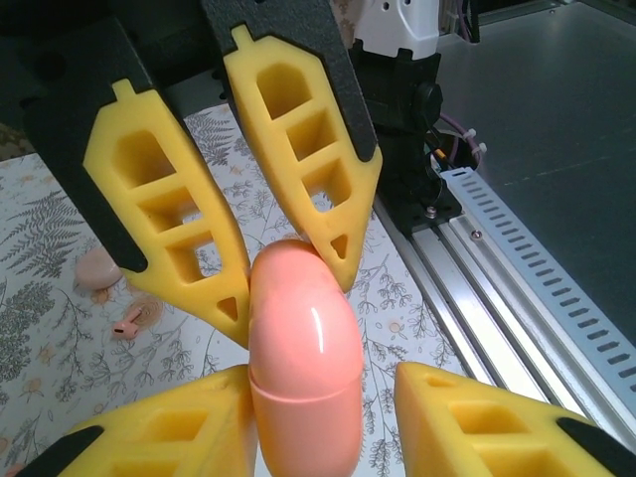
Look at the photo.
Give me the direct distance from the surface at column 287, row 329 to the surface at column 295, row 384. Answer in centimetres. 0.9 cm
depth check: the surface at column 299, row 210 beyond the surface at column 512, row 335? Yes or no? No
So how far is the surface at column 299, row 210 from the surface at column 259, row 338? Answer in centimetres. 3.3 cm
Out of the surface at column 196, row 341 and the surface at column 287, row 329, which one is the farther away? The surface at column 196, row 341
